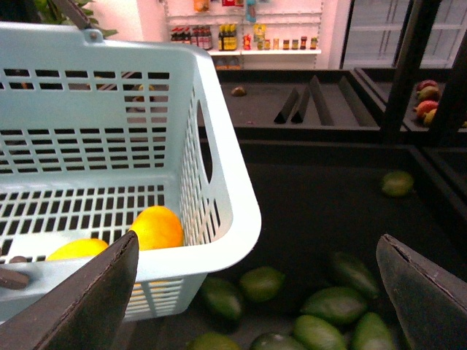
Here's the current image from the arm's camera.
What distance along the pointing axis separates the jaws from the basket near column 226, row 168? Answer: ~10.8 cm.
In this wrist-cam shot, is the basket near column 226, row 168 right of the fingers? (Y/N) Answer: N.
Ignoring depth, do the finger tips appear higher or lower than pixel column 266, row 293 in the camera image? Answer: Higher.
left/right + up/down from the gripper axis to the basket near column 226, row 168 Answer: Left: 1.3 cm, down: 2.9 cm.
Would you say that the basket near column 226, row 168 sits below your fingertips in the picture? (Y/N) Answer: N.
